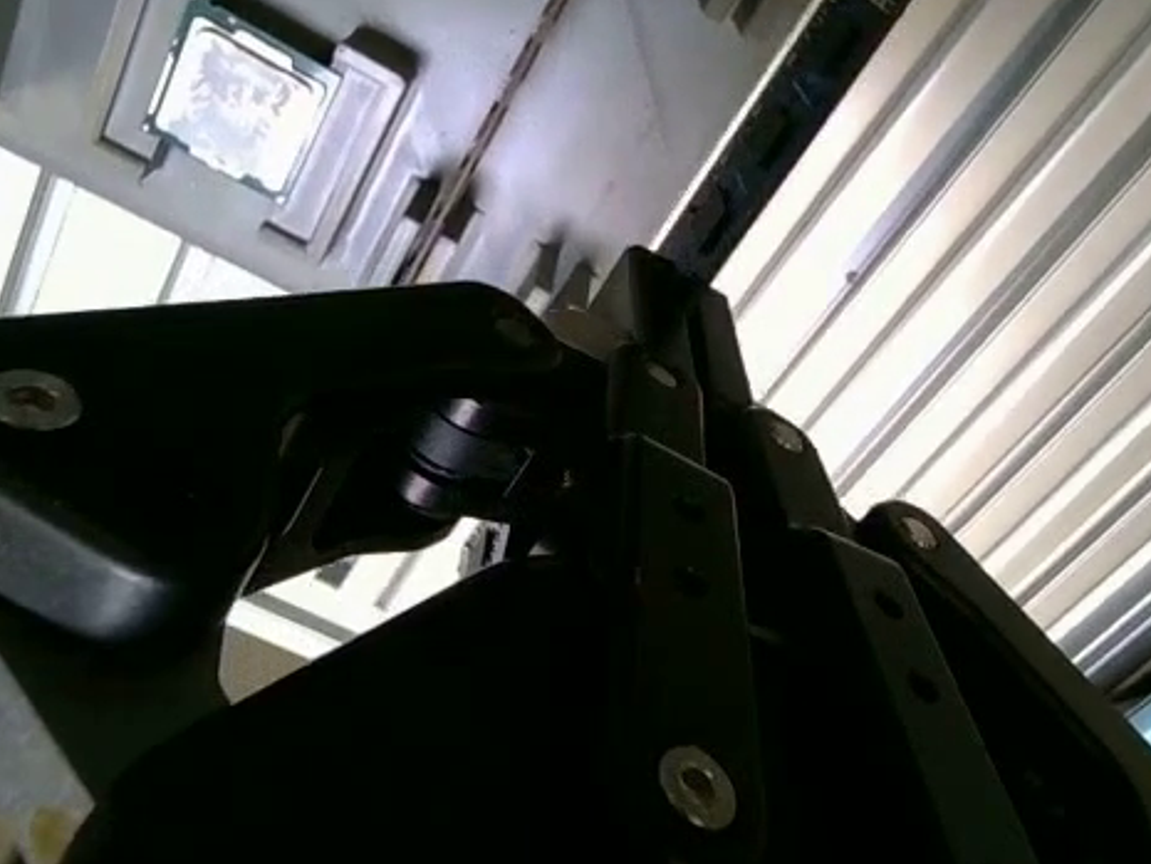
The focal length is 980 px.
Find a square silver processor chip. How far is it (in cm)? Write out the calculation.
Pixel: (241, 100)
Opposite edges: (169, 63), (310, 140)
Size in pixels = √((310 - 169)² + (140 - 63)²) = 161 px
Real size ≈ 3.6 cm
Distance from the camera = focal length × real size / size in pixels = 980 × 3.6 / 161 = 21.9 cm
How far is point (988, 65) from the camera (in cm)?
24.1
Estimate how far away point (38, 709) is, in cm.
6.3
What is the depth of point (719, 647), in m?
0.076
